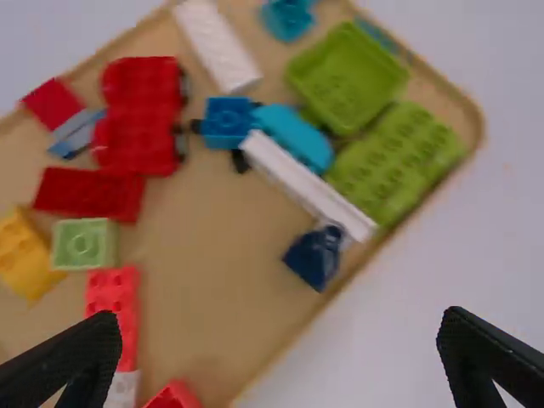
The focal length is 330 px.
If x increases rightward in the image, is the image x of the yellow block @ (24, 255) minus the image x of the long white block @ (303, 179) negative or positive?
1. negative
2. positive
1. negative
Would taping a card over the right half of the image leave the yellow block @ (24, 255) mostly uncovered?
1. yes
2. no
1. yes
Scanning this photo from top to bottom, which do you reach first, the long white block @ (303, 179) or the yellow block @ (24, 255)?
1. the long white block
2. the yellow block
1. the long white block
